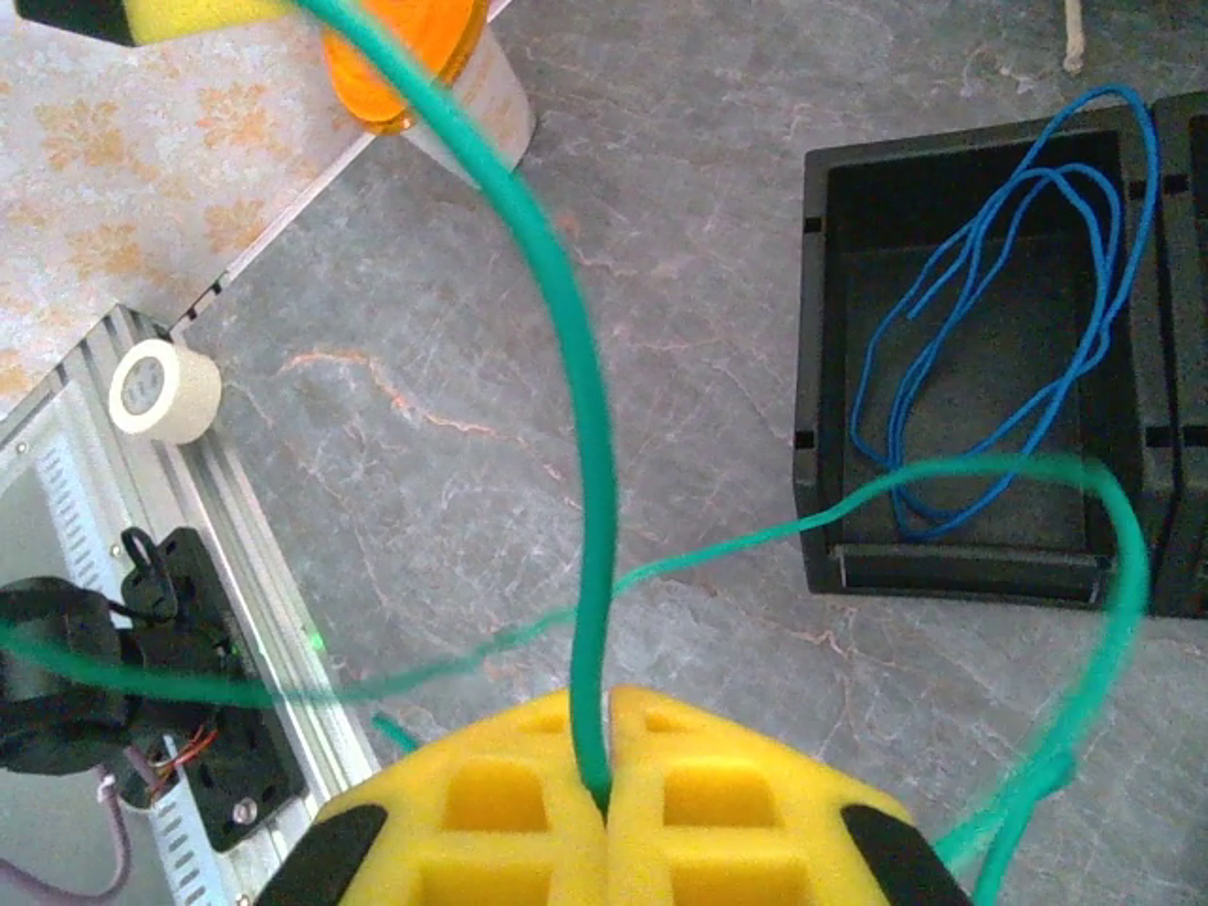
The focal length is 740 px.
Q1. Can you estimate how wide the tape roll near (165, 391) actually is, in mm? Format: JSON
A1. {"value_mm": 74}

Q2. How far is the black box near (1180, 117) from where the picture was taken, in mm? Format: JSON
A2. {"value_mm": 255}

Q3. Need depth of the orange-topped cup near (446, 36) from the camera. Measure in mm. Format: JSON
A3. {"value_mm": 366}

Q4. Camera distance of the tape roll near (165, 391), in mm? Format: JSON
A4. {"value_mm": 489}

